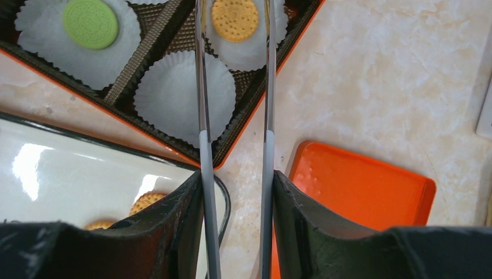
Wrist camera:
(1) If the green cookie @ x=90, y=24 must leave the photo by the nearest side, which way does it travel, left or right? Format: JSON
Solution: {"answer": "left"}
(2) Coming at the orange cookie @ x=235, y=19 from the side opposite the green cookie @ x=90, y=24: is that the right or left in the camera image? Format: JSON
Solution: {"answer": "right"}
